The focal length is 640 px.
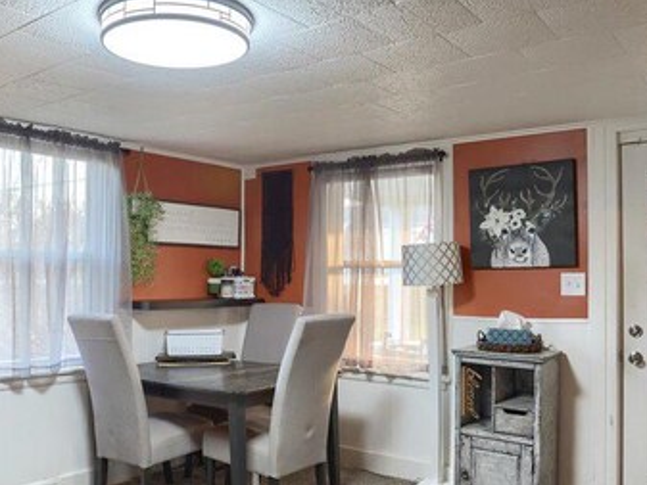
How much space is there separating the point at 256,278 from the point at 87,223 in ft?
4.87

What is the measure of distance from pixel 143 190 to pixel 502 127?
223 cm

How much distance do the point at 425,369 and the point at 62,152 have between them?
257cm

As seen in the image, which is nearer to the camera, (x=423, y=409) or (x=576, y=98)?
(x=576, y=98)

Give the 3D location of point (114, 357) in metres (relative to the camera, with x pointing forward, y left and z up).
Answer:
(3.15, 1.06, -0.59)

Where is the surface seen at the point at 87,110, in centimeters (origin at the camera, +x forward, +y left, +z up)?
(320, 120, 67)

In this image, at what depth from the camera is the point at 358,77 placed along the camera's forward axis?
2.76m

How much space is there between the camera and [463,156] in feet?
13.3

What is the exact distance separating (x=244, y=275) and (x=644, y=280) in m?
2.60

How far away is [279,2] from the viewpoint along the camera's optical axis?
198 centimetres

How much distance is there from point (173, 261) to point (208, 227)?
403 millimetres

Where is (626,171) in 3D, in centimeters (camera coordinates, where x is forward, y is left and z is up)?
(360, -159, 37)

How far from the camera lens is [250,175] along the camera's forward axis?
4.95 m

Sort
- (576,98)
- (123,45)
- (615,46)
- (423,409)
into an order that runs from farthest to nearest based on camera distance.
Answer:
(423,409)
(576,98)
(615,46)
(123,45)

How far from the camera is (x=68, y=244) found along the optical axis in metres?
3.59

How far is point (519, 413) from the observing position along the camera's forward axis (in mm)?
3461

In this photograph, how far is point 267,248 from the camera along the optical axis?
4.77 meters

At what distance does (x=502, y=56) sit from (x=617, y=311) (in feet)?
5.66

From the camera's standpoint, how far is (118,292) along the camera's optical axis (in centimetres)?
383

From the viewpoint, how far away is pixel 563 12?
6.92 ft

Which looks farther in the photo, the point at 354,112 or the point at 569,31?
the point at 354,112

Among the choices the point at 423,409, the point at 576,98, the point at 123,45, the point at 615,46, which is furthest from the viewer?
the point at 423,409

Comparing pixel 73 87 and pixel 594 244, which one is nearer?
pixel 73 87
